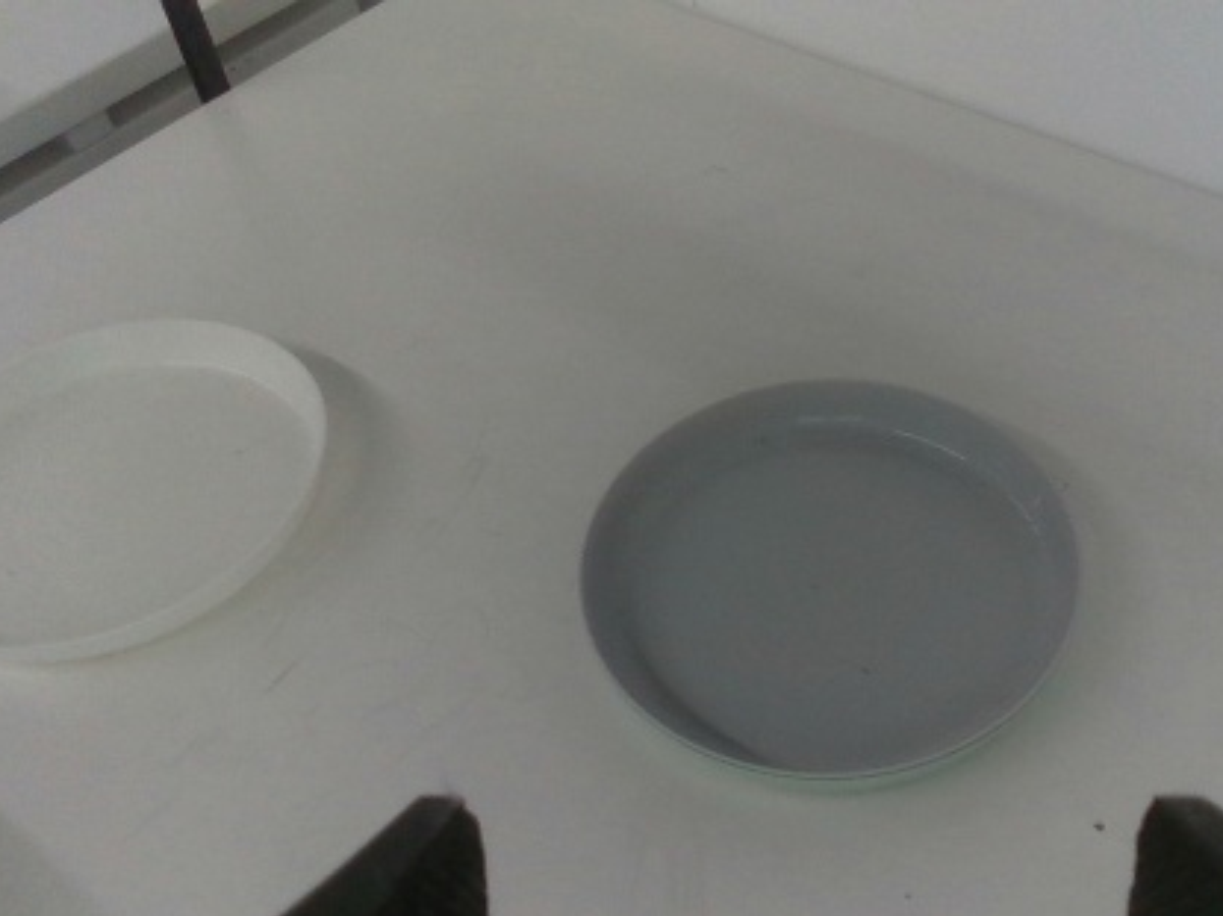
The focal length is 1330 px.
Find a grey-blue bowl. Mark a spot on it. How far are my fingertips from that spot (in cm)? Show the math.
Where the fingertips would meet: at (814, 882), depth ≈ 11.9 cm
Grey-blue bowl: at (826, 575), depth ≈ 51.1 cm
Ahead = object depth - fingertip depth = 51.1 - 11.9 = 39.2 cm
Right of the fingertips ≈ 2.6 cm
Down from the fingertips ≈ -1.3 cm
Straight-line distance = √(ahead² + right² + down²) = √(39.2² + 2.6² + (-1.3)²) = 39.3 cm
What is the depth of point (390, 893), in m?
0.09
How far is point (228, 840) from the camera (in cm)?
46.7
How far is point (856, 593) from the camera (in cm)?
50.5
